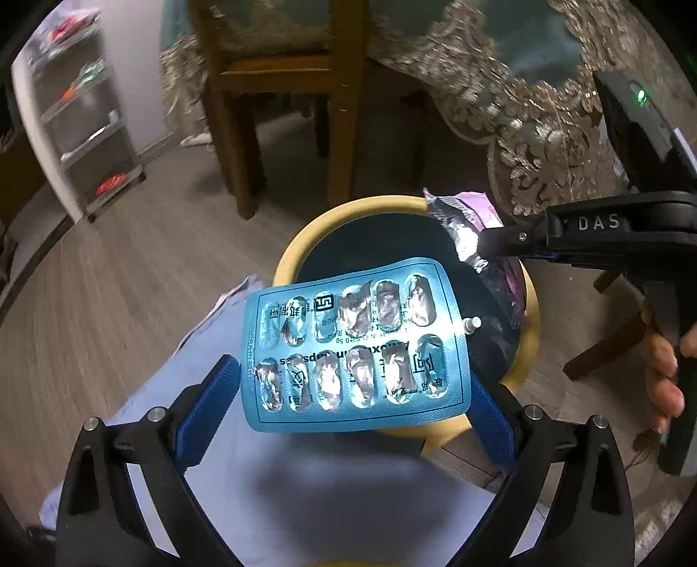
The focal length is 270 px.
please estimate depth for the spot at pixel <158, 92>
Roughly 80.4 cm.
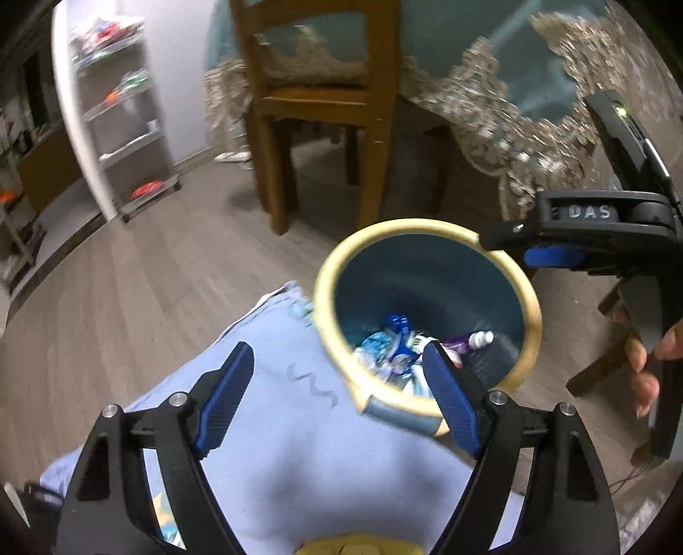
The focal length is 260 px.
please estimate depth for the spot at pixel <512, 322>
Roughly 27.4 cm.
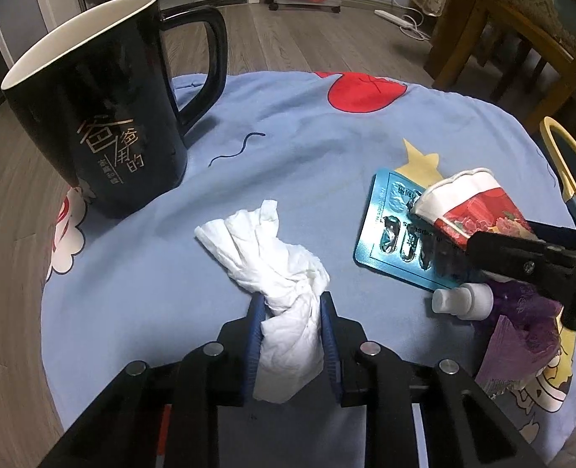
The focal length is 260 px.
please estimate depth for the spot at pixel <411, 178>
Roughly 16.0 cm.
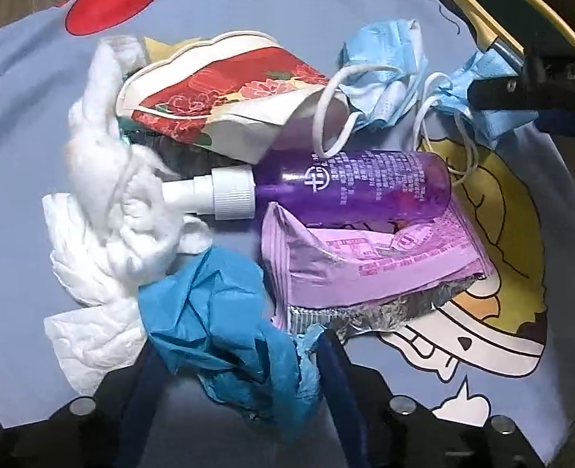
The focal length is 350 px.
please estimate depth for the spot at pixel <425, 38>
Roughly 22.3 cm.
